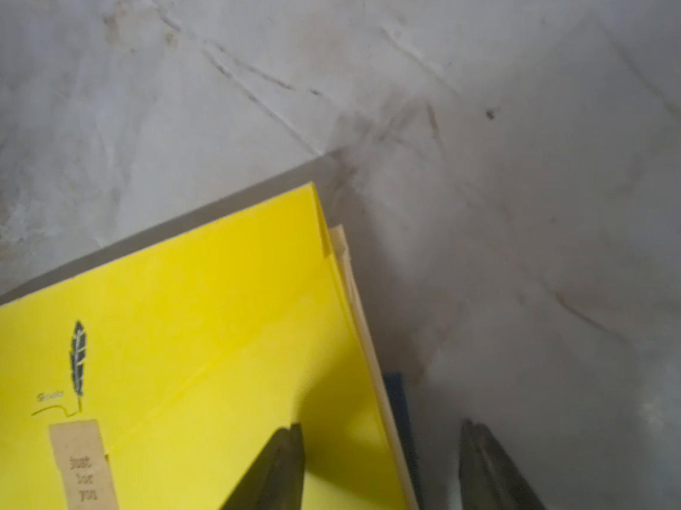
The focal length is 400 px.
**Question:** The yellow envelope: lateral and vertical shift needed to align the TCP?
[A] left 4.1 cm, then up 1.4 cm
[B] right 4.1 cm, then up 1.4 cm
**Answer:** [A] left 4.1 cm, then up 1.4 cm

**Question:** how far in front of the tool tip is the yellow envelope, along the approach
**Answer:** 1.5 cm

